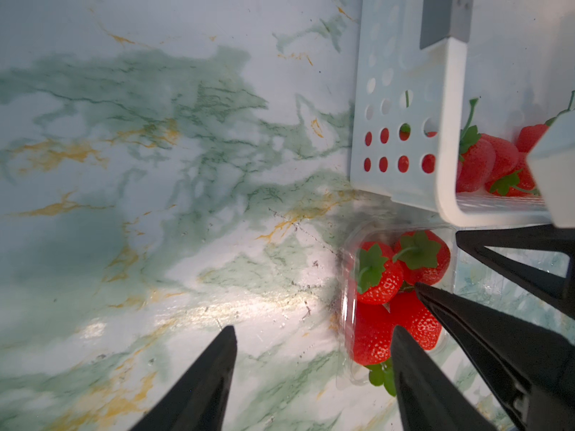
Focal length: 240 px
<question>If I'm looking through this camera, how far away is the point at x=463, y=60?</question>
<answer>Roughly 8.1 cm from the viewpoint.</answer>
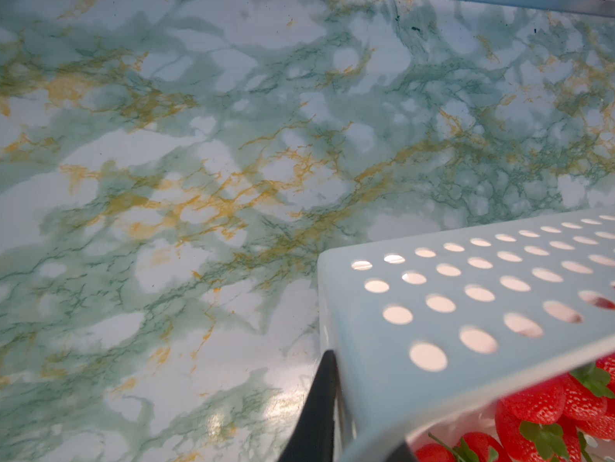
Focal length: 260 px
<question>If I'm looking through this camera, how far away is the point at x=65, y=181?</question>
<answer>Roughly 23.7 cm from the viewpoint.</answer>
